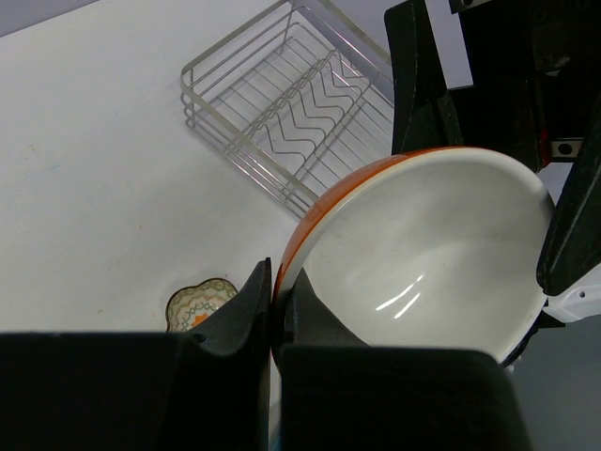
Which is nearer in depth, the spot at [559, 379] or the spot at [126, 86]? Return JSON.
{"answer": "spot at [126, 86]"}

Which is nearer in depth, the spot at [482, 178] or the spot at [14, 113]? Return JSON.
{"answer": "spot at [482, 178]"}

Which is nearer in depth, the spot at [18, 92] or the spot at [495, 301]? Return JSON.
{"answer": "spot at [495, 301]"}

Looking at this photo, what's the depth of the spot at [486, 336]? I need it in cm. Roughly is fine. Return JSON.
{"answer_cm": 16}

